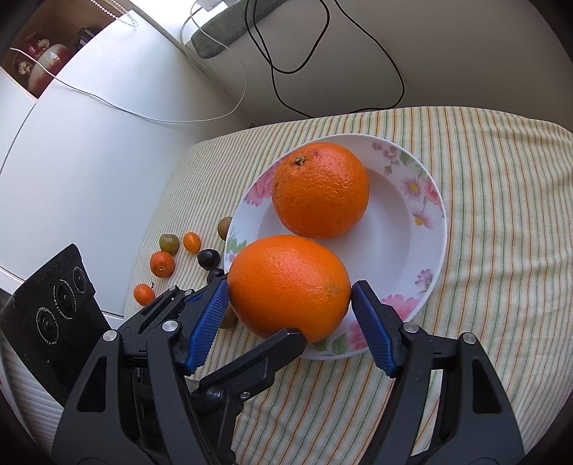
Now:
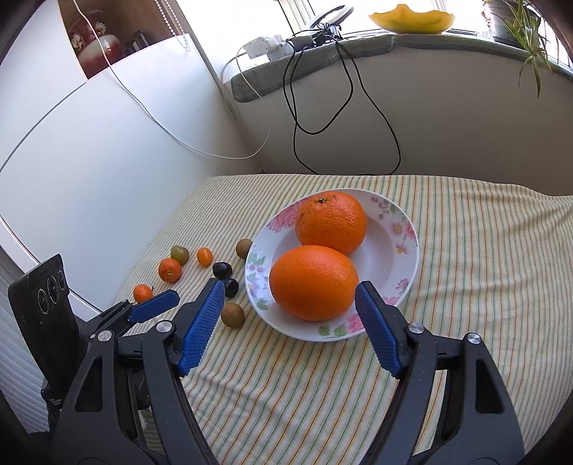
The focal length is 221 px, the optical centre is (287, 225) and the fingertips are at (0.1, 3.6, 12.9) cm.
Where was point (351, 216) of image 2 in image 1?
[343, 181]
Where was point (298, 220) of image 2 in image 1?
[273, 192]
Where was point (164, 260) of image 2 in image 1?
[154, 254]
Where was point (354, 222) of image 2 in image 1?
[347, 188]
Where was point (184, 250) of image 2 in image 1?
[173, 237]
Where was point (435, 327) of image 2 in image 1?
[465, 327]
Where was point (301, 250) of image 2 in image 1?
[266, 246]
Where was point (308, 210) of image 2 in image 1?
[283, 178]
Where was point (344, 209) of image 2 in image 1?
[332, 171]
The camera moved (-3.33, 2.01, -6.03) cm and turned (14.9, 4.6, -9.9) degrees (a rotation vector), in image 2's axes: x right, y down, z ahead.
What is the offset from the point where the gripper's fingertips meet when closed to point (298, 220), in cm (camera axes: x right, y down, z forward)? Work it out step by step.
In image 1: (273, 192)
Lens distortion: small
Without the rotation = (273, 192) rotated by (-14.9, -4.6, 9.9) degrees = (256, 246)
Parallax in x = 256 - 298 = -42 px
Pixels from centre = 256 - 287 = -31 px
Depth = (focal length * move right - pixels from centre * move ahead) / parallax = (221 * (-3.33) - (-31) * (-6.03)) / (-42) = (-735.93 - 186.93) / (-42) = -922.86 / (-42) = 22.0 cm
Right of the camera = (x - centre x) * depth / focal length = (298 - 287) * 22.0 / 221 = 1.1 cm
Down from the camera = (y - centre y) * depth / focal length = (220 - 225) * 22.0 / 221 = -0.5 cm
Offset = (right, down, depth) - fingertips = (1.1, -0.5, 22.0) - (0.1, 3.6, 12.9) = (1.0, -4.1, 9.1) cm
Between the fingers? no
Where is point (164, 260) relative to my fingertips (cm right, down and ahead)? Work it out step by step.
In image 1: (154, 254)
Lens distortion: too large to triangulate
Depth ~ 29.8 cm
Right of the camera ~ -18.9 cm
Down from the camera ~ 5.4 cm
Offset = (right, down, depth) - fingertips = (-18.9, 5.4, 29.8) - (0.1, 3.6, 12.9) = (-19.0, 1.8, 16.9) cm
Between the fingers? no
